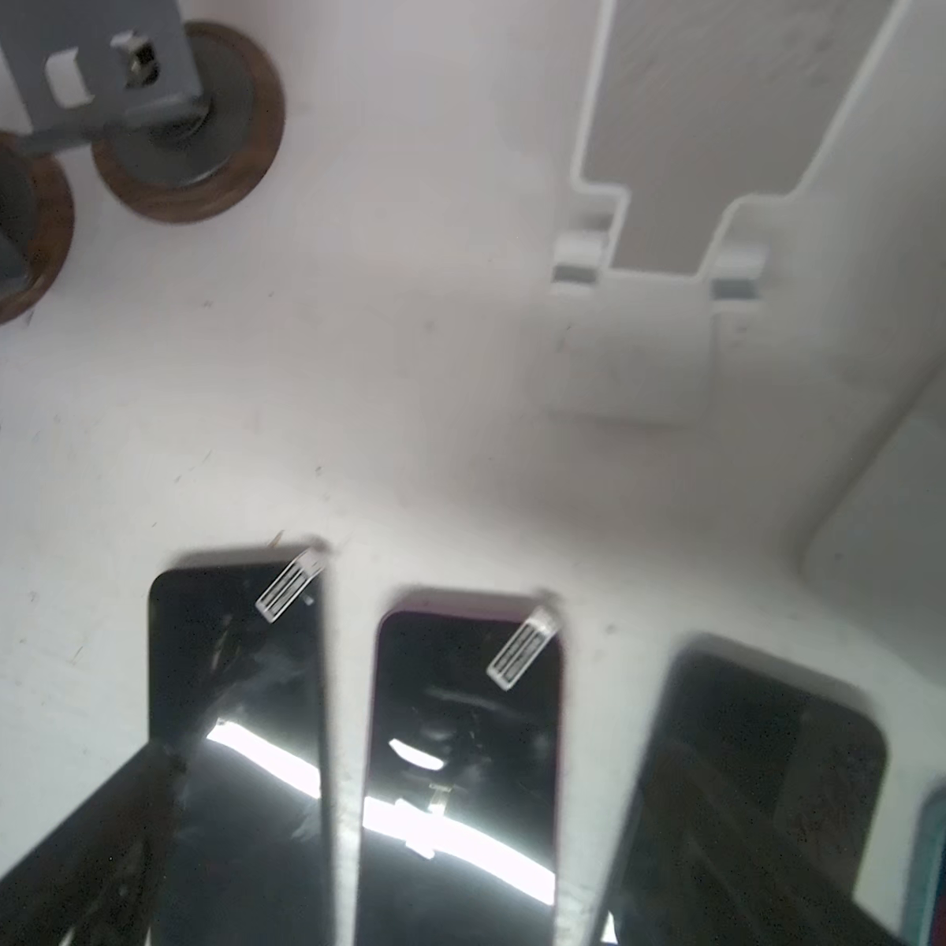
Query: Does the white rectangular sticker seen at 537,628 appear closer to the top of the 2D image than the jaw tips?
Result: Yes.
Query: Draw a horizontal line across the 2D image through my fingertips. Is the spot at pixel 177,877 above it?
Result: No.
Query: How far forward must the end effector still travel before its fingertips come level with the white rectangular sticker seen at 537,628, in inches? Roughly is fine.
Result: 4in.
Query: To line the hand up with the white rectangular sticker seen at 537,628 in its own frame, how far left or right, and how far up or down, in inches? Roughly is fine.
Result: Right 2in, down 2in.
